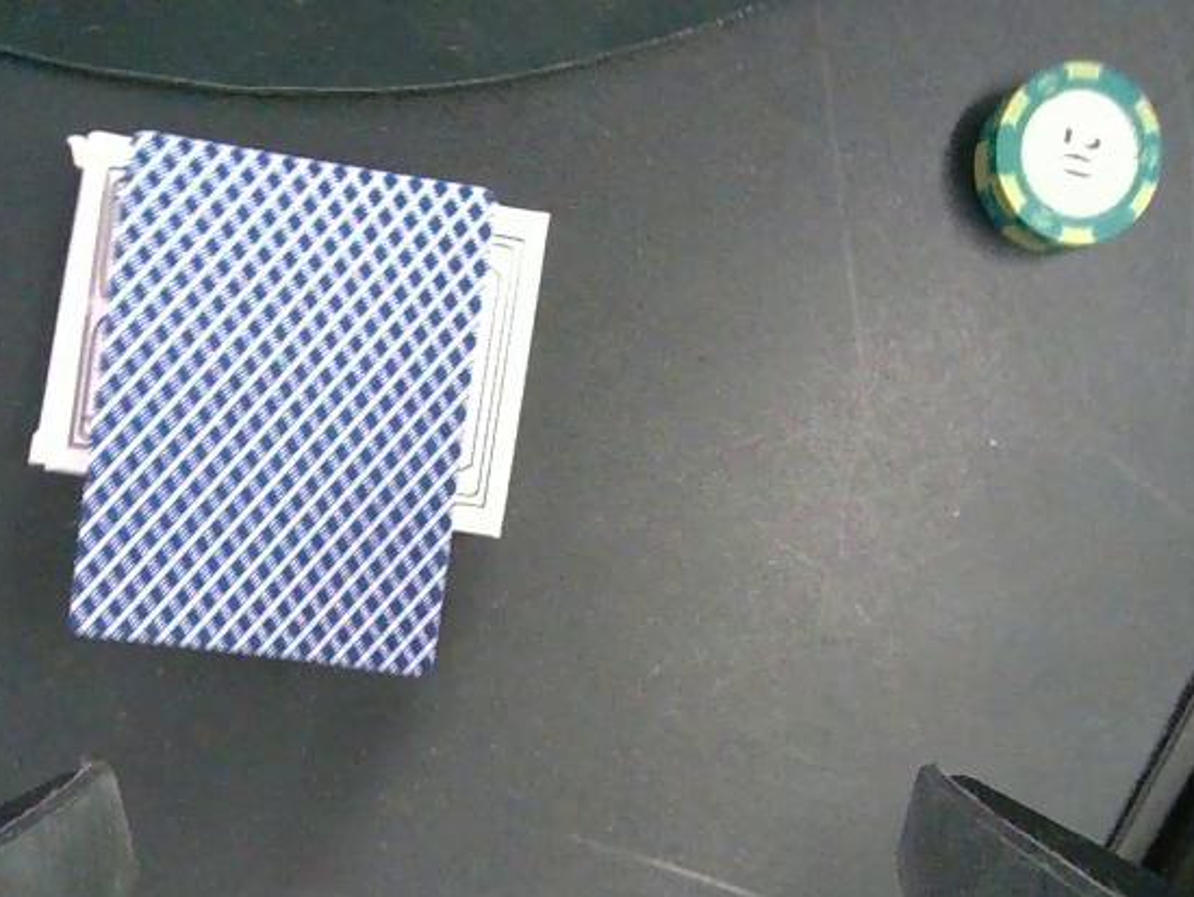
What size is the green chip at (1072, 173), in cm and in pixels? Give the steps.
Real size ~ 4.0 cm
Edges: (1072, 61), (1072, 246)
Size in pixels = 246 - 61 = 185 px
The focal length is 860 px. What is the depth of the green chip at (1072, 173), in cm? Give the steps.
Distance from the camera = focal length * real size / size in pixels = 860 * 4.0 / 185 = 18.6 cm
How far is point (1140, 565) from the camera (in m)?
0.203
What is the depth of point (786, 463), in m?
0.194
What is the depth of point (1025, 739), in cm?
20.2
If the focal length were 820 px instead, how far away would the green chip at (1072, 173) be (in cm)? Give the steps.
Distance from the camera = focal length * real size / size in pixels = 820 * 4.0 / 185 = 17.7 cm
